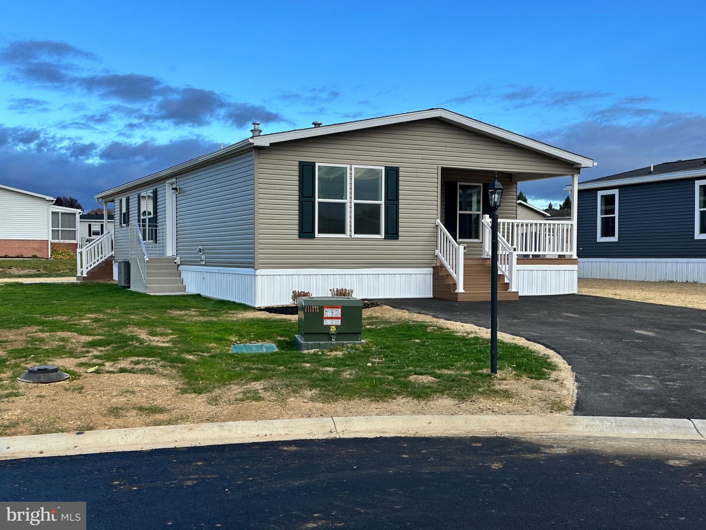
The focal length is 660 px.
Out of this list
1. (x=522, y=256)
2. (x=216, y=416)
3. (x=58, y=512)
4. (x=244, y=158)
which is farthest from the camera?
(x=522, y=256)

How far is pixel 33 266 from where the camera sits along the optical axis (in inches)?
1442

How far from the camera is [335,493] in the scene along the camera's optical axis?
4547 mm

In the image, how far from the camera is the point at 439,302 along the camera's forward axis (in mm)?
16609

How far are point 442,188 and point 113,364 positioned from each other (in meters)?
13.2

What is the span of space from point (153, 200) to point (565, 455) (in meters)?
20.7

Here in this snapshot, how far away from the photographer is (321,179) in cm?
1689

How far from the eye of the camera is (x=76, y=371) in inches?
318

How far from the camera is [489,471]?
504 cm

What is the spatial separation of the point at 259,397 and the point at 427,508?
324 cm

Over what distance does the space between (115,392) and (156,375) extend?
84 centimetres

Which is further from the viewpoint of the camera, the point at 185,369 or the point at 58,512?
the point at 185,369

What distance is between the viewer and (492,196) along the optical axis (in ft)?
26.0

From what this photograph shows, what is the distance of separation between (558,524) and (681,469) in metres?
1.72

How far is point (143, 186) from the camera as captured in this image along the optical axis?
24812 mm

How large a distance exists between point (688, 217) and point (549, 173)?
8890mm

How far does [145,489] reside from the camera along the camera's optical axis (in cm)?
462

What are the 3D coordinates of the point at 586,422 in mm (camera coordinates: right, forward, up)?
(2292, 6496, -1539)

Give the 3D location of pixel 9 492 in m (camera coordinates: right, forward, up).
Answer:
(-2.35, 4.54, -1.56)

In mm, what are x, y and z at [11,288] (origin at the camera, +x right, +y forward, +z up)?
(-11141, 21625, -782)

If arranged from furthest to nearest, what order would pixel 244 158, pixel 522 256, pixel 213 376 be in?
pixel 522 256
pixel 244 158
pixel 213 376

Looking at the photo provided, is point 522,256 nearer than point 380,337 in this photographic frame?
No

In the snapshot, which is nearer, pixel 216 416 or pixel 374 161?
pixel 216 416
